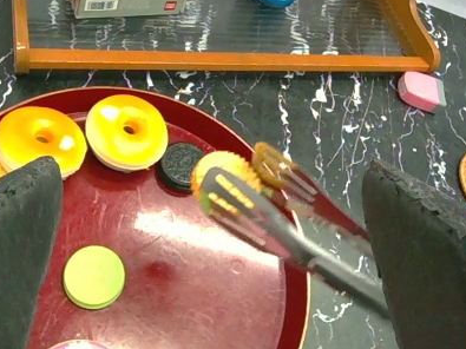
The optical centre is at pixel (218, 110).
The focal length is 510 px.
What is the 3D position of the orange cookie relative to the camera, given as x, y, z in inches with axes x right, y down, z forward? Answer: (0.1, 1.3, 12.8)
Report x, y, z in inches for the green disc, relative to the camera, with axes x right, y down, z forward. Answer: (-3.6, 4.8, 14.7)
